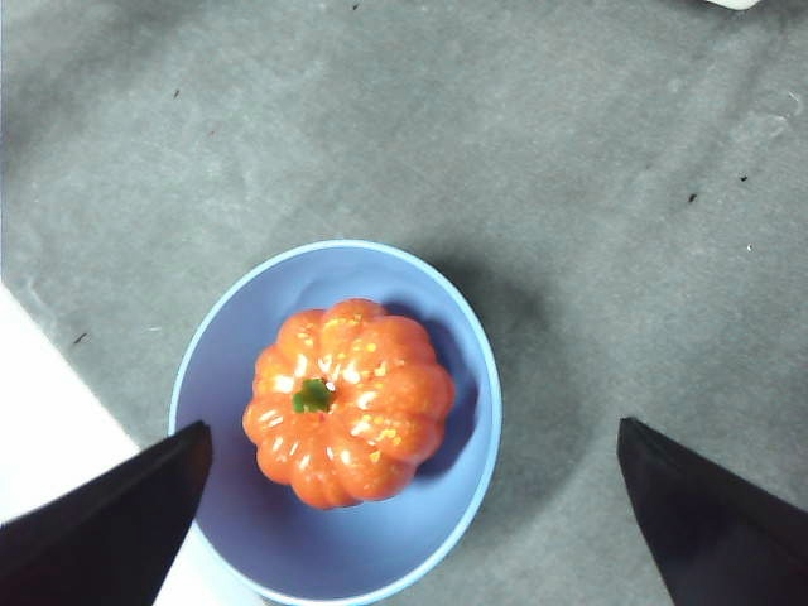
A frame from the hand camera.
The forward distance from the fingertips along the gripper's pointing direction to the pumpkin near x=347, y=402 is 7.6 cm.
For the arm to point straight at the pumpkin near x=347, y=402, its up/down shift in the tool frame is 3.8 cm down.
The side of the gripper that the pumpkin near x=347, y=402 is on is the left.
